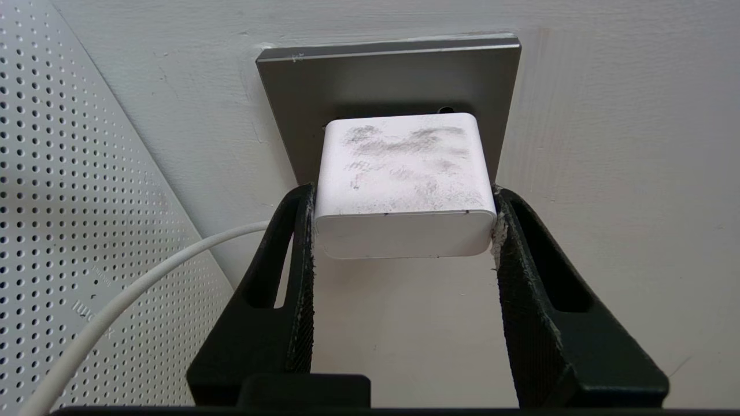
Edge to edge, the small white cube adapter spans 5.5 centimeters.
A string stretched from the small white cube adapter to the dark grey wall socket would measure 3.9 centimeters.
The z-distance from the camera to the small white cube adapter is 12.0 centimeters.
